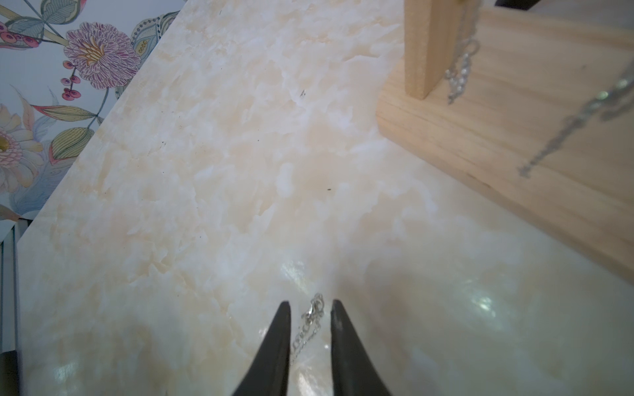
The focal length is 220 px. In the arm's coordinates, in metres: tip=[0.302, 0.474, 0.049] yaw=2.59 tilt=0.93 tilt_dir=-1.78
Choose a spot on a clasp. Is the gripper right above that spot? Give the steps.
Clasp: pixel (316, 307)
Going straight down, the gripper lands at: (334, 310)
Error right in the image ≈ -0.010 m
Error up in the image ≈ 0.002 m
Image right, in the arm's axes = (cos(yaw), sin(yaw)) = (cos(2.59), sin(2.59)) = (-0.852, 0.524)
Image up, in the arm's axes = (-sin(yaw), cos(yaw)) = (-0.524, -0.852)
Move = error right × image right + error up × image up = -0.010 × (-0.852, 0.524) + 0.002 × (-0.524, -0.852) = (0.007, -0.007) m
Target = tip + move = (0.302, 0.474) + (0.007, -0.007) = (0.309, 0.467) m
Length of the move = √(0.007² + (-0.007)²) = 0.010 m
Lined up (within 0.02 m)? 0.010 < 0.02, so yes
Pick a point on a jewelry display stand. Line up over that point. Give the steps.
Jewelry display stand: pixel (479, 130)
Going straight down, the gripper lands at: (334, 310)
Error right in the image ≈ 0.082 m
Error up in the image ≈ 0.079 m
Image right, in the arm's axes = (cos(yaw), sin(yaw)) = (cos(2.59), sin(2.59)) = (-0.852, 0.524)
Image up, in the arm's axes = (-sin(yaw), cos(yaw)) = (-0.524, -0.852)
Move = error right × image right + error up × image up = 0.082 × (-0.852, 0.524) + 0.079 × (-0.524, -0.852) = (-0.111, -0.024) m
Target = tip + move = (0.302, 0.474) + (-0.111, -0.024) = (0.191, 0.450) m
Length of the move = √((-0.111)² + (-0.024)²) = 0.114 m
Lined up before the move (within 0.02 m)? 0.114 ≥ 0.02, so no
